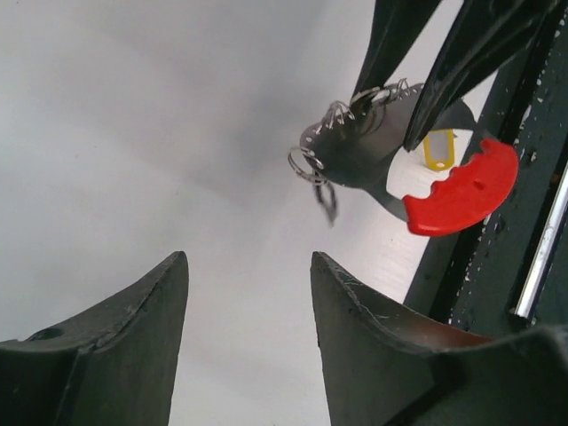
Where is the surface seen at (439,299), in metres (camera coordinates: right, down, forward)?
(0.127, 0.071, 0.323)

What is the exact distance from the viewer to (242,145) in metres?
0.319

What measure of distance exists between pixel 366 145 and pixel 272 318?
0.161m

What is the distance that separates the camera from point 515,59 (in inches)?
14.54

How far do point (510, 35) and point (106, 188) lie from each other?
0.284 metres

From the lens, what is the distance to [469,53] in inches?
6.88

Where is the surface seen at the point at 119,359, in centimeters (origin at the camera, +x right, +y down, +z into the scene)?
(-3.2, 2.8, 7.1)

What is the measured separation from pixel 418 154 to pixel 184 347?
0.251m

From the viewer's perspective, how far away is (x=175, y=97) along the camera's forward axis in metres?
0.320

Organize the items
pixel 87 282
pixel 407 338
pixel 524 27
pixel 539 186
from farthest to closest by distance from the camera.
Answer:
pixel 539 186 → pixel 87 282 → pixel 524 27 → pixel 407 338

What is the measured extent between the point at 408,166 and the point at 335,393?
26.0cm

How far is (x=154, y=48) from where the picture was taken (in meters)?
0.325

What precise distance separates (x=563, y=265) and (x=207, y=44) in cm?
35.2

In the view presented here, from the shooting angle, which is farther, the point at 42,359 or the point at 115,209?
the point at 115,209

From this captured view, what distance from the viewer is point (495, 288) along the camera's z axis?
321 millimetres

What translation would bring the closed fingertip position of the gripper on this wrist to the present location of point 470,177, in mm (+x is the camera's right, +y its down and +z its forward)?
(110, -36, 57)

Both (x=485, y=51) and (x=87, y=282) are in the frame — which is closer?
(x=485, y=51)

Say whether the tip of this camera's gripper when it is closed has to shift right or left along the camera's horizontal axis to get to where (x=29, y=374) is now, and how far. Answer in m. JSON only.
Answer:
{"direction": "left", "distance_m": 0.018}

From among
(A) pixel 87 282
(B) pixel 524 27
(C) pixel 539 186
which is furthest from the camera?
(C) pixel 539 186

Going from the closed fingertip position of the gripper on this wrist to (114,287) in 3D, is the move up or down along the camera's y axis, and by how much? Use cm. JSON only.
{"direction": "down", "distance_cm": 4.1}

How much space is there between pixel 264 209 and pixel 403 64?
18.5 cm

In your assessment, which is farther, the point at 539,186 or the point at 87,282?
the point at 539,186

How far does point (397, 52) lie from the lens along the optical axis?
20.2cm

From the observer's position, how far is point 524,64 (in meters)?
0.368

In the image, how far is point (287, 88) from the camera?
1.093 feet

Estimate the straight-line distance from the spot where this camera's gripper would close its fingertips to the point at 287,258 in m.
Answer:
0.161

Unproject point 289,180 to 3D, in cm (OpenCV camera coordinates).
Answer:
(0.4, -2.7, 31.9)
